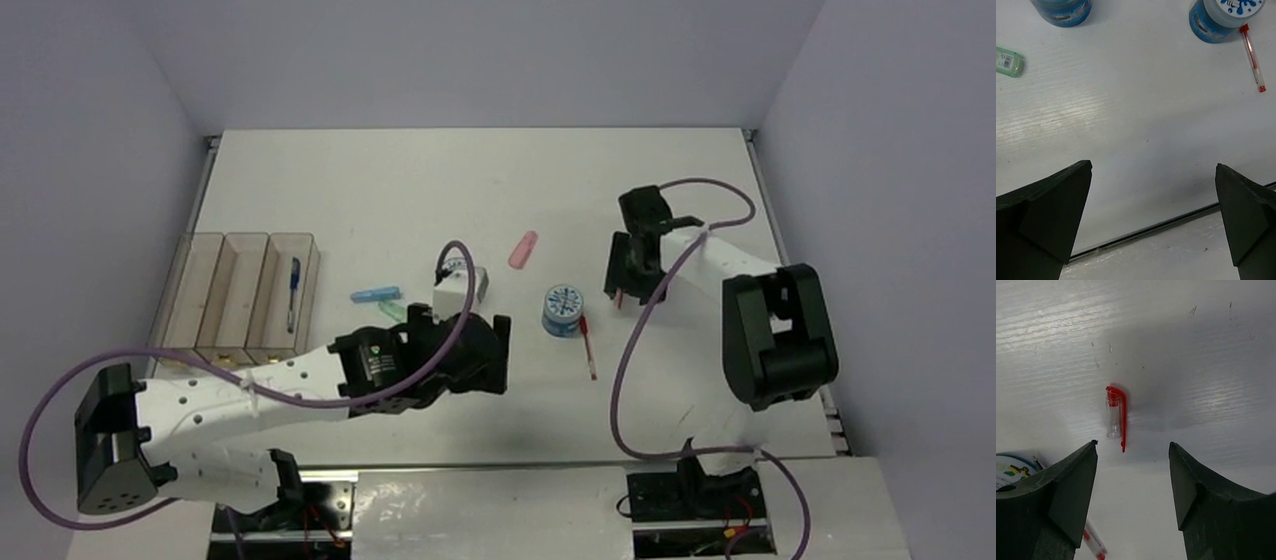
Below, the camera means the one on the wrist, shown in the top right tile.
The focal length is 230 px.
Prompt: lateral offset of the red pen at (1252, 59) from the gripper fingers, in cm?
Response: Right: 13.0 centimeters

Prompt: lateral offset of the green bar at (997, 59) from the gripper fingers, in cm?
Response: Left: 17.0 centimeters

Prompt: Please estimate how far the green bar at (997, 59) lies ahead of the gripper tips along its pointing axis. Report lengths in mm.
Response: About 139 millimeters

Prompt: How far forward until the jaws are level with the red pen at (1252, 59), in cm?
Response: About 20.4 centimeters

